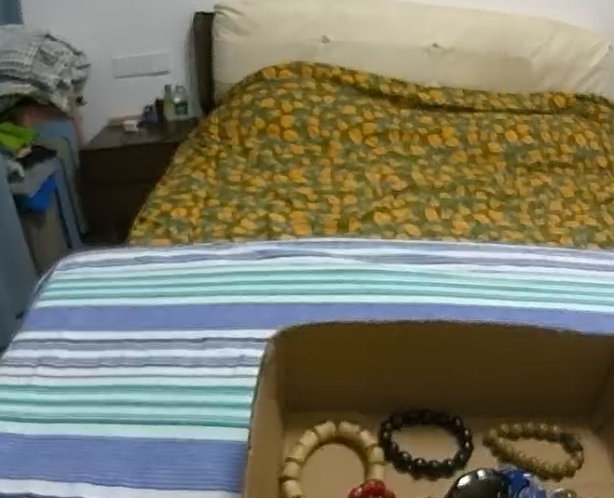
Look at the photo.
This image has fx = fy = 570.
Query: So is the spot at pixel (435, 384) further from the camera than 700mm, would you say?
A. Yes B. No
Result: B
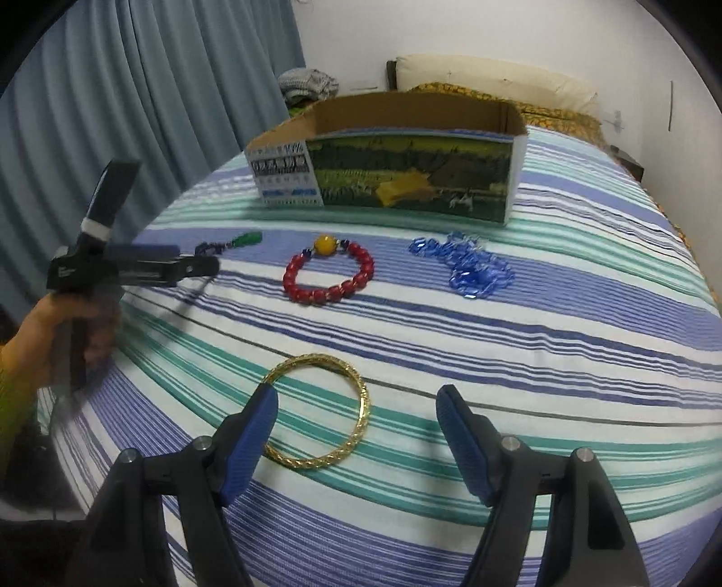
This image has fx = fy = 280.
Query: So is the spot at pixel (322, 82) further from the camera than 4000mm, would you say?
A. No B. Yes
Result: A
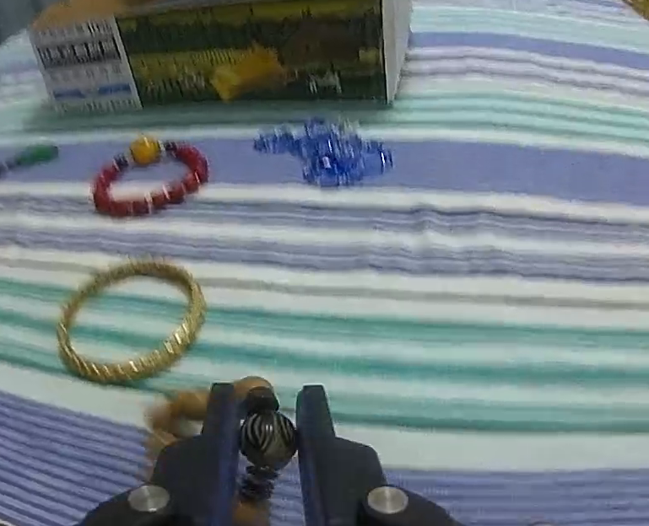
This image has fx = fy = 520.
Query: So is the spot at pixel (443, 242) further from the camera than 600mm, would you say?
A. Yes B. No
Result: B
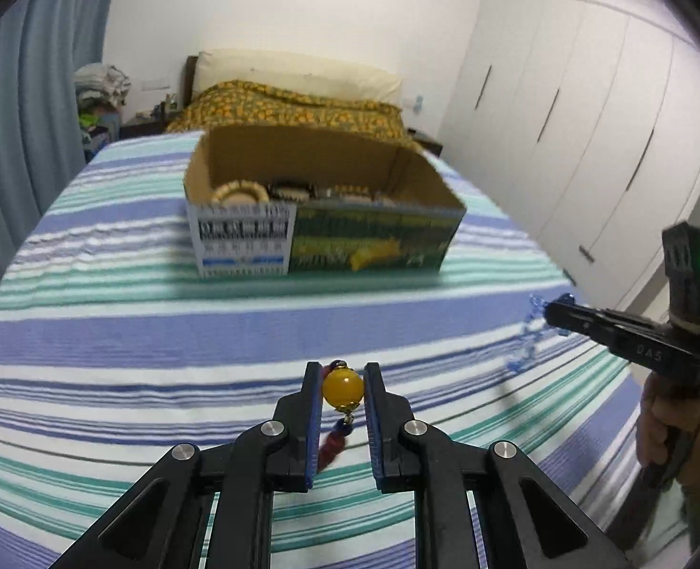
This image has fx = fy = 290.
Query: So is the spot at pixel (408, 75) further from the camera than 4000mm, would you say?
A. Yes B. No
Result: B
